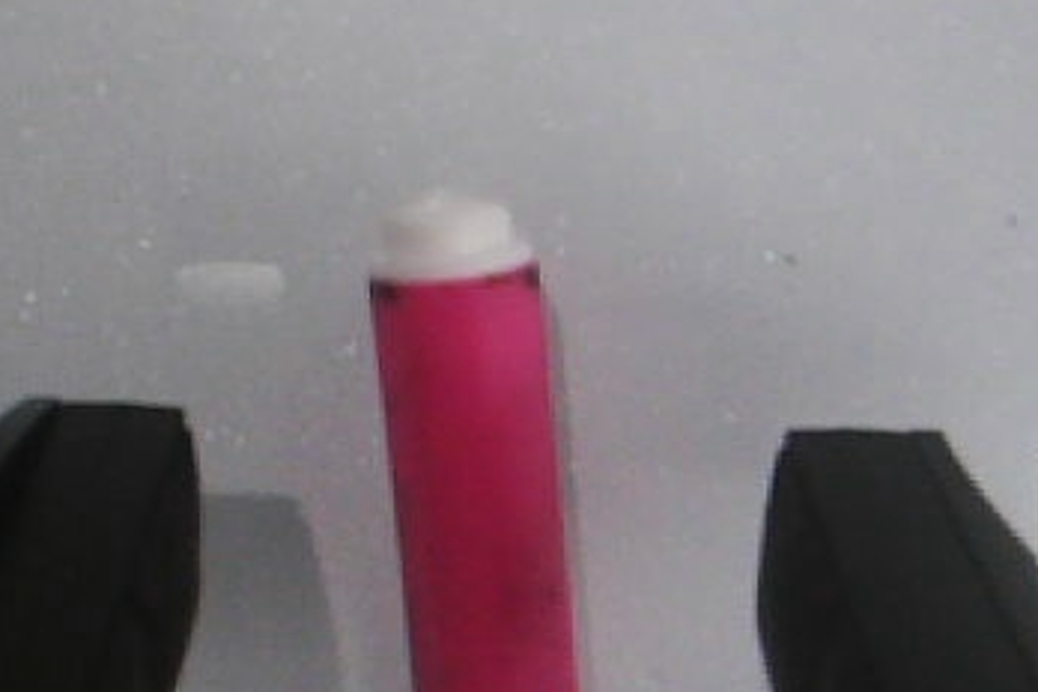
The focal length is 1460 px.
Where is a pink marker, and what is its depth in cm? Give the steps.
Pixel: (454, 278)
Edges: (406, 592), (569, 574)
Size in pixels = sqrt((569 - 406)^2 + (592 - 574)^2) = 164 px
Real size ≈ 1.5 cm
Depth = focal length * real size / size in pixels = 1460 * 1.5 / 164 = 13.4 cm
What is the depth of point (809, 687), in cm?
9.8
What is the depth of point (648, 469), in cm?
14.2
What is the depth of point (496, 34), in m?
0.14
